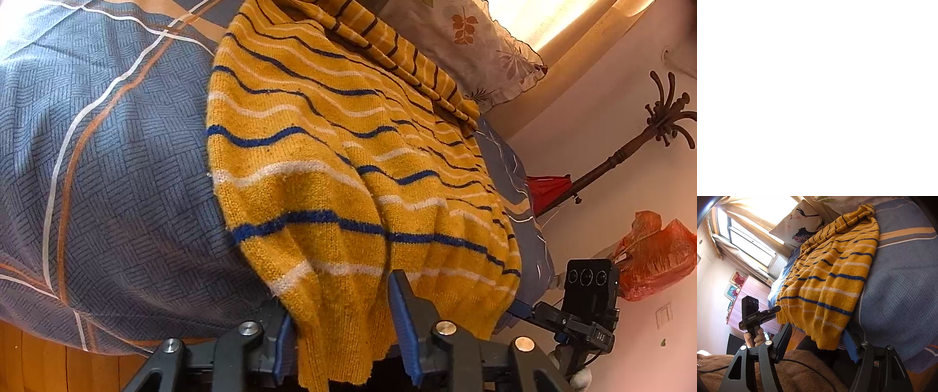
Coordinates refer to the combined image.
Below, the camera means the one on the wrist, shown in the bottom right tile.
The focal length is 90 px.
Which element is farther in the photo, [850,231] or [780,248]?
[780,248]

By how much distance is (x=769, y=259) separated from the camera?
1.33 metres

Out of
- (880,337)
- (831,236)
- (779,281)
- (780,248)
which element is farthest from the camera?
(780,248)

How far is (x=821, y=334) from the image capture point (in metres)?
0.13

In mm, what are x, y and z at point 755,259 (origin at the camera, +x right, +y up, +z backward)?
(-1199, 794, -1412)

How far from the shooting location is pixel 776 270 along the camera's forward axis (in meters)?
1.39

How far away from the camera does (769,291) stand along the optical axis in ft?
6.24

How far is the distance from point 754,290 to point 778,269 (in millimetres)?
878

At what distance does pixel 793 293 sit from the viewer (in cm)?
19.5

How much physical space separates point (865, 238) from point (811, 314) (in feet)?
0.55

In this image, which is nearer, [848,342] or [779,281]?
[848,342]

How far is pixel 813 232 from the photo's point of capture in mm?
472

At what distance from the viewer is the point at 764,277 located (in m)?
1.58

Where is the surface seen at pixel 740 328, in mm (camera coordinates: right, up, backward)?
(-269, -103, -235)

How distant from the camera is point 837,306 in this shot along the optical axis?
11.0cm

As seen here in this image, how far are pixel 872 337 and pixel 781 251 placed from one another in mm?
915

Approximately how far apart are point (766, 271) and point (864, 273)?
6.163 feet
